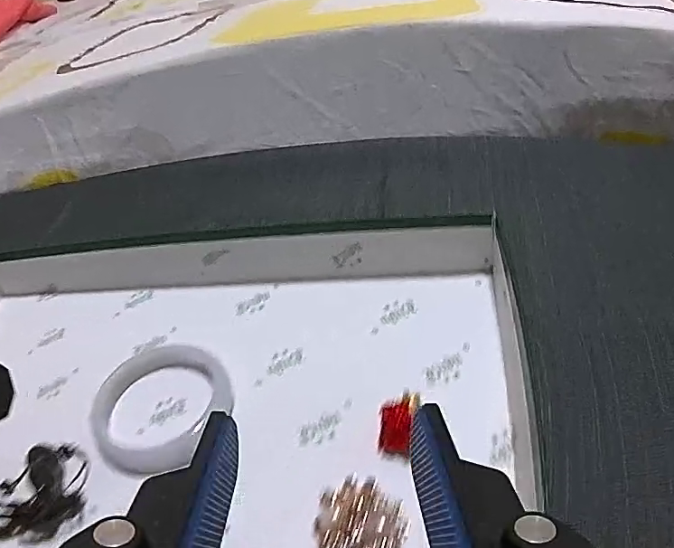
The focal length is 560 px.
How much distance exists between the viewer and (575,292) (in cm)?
26.7

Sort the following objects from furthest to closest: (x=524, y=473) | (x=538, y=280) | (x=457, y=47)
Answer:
(x=457, y=47) → (x=538, y=280) → (x=524, y=473)

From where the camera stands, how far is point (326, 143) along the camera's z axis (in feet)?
1.531

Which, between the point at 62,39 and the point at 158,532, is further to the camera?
the point at 62,39

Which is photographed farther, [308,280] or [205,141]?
[205,141]

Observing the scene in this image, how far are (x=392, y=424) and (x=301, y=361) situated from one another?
6.3 centimetres

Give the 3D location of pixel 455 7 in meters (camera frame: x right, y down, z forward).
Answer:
(0.109, -0.244, 0.458)

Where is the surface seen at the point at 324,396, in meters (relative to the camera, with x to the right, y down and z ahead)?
(-0.005, 0.053, 0.236)

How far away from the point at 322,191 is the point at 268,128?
11.5cm

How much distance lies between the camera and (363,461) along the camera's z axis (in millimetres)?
207

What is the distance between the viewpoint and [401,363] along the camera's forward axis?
243mm

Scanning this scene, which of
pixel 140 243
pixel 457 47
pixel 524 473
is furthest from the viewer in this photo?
pixel 457 47

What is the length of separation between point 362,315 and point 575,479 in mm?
129

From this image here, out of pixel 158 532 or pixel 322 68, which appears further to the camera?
pixel 322 68

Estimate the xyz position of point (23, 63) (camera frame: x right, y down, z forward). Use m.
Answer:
(-0.517, -0.354, 0.769)

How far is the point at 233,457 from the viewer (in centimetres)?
11.4

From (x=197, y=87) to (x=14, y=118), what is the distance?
0.241m

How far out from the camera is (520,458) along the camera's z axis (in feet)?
0.607

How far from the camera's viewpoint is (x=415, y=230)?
0.891ft

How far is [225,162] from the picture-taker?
1.536ft

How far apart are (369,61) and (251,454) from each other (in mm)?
343

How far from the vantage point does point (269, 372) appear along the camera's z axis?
0.251 metres

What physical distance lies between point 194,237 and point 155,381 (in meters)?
0.082
